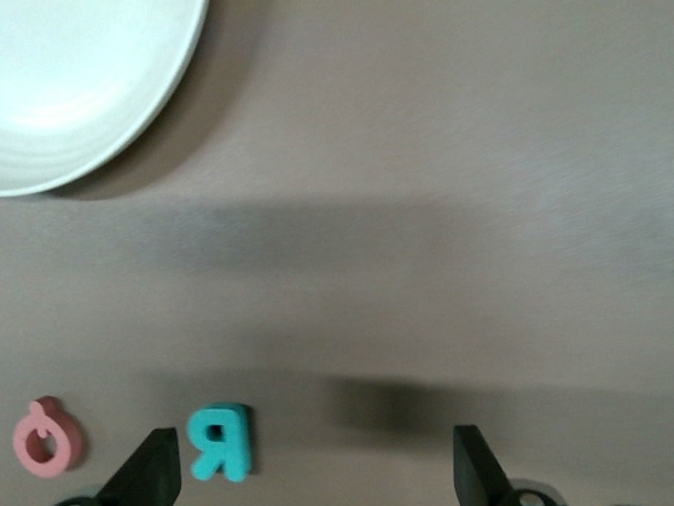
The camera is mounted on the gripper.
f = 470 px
Camera distance of the surface at (548, 430)?
About 0.183 meters.
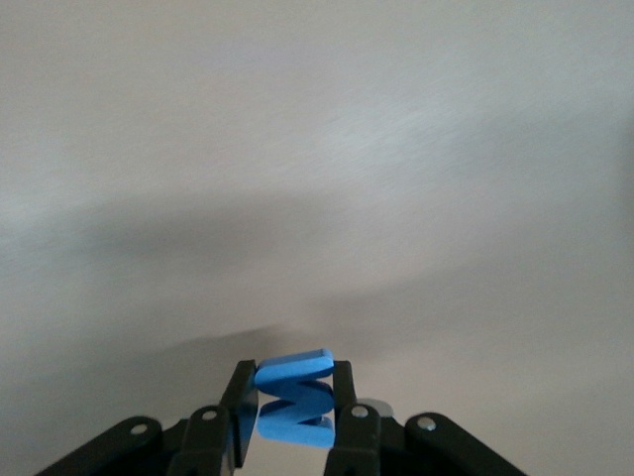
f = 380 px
Camera distance of the surface at (188, 155)?
About 0.197 meters.
